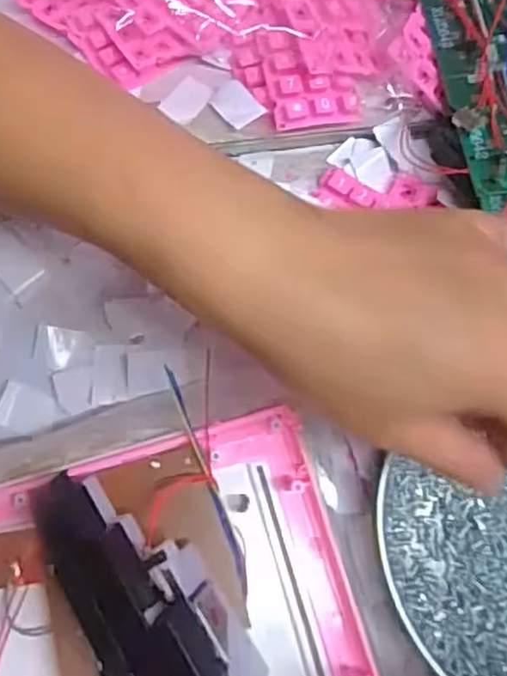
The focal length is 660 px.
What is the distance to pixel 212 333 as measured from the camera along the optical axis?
33.3 cm

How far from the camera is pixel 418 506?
33.6 cm

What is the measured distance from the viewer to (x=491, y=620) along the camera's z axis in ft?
1.06

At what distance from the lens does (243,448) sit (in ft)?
1.00

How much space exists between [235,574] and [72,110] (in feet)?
0.62

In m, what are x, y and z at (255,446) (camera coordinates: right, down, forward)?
(-0.001, 0.041, 0.306)

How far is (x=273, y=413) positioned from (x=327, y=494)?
4.1cm

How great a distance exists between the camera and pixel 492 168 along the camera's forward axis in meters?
0.33

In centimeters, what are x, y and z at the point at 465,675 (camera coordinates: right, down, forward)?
(8.1, 12.6, 31.6)

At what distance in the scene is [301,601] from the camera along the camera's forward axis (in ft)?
1.00

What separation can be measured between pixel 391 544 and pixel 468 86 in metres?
0.23

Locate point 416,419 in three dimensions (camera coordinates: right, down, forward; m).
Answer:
(0.050, 0.022, 0.230)

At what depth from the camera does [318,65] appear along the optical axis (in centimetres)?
33.2

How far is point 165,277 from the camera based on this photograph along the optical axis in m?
0.21

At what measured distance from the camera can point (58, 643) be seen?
11.09 inches

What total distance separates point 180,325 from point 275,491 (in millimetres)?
86
